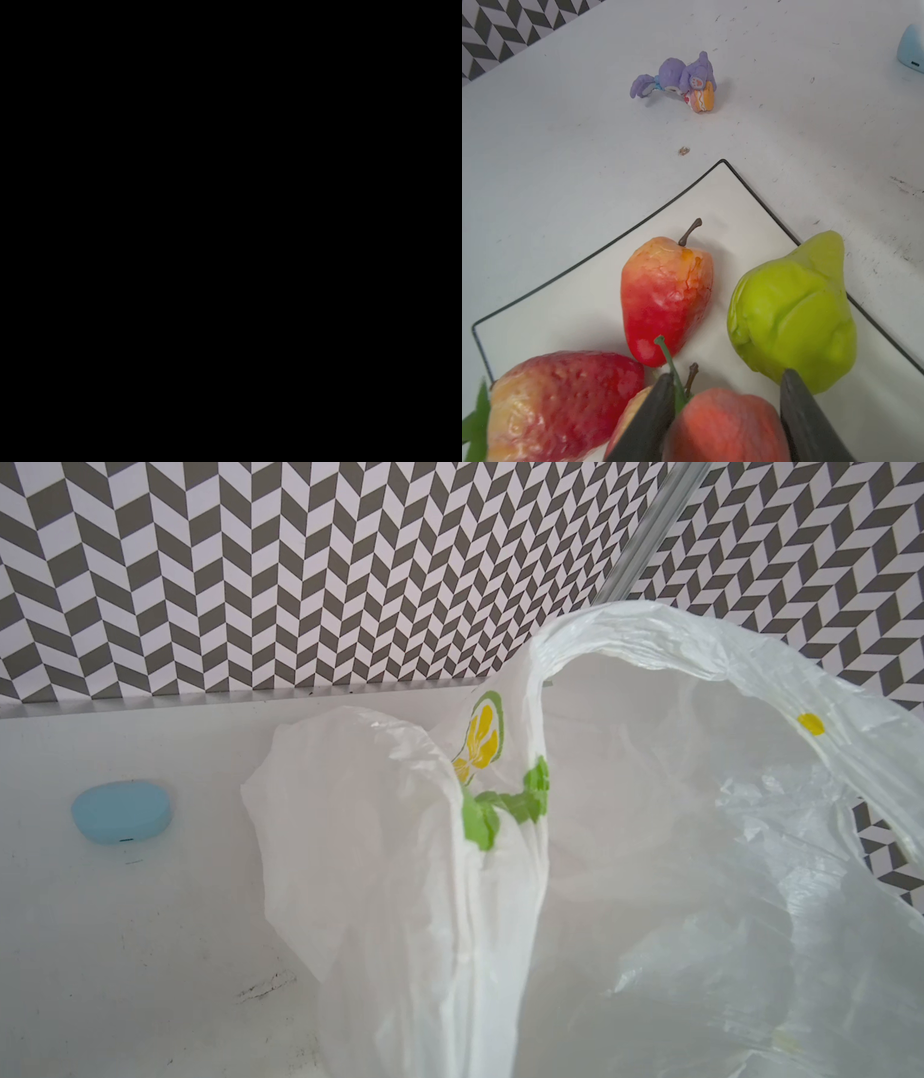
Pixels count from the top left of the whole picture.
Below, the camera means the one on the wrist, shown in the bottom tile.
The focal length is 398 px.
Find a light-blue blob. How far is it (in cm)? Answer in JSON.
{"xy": [122, 810], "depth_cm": 30.6}
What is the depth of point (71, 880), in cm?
28.2
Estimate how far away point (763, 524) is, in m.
0.50
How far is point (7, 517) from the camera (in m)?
0.28
